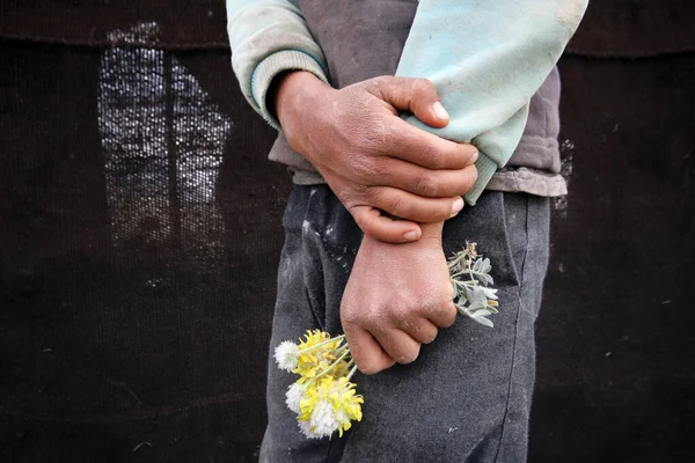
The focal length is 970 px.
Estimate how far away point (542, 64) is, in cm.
61.0
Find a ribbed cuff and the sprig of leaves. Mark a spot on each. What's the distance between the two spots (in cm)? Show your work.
Ribbed cuff: at (276, 70), depth ≈ 65.1 cm
Sprig of leaves: at (473, 285), depth ≈ 62.1 cm
Difference in the image plane ≈ 19.2 cm
Depth difference = 65.1 - 62.1 = 3.0 cm
Total distance = sqrt(difference in the image plane^2 + depth difference^2) = sqrt(19.2^2 + 3.0^2) = 19.4 cm
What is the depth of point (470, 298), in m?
0.617
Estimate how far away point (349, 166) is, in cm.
59.9
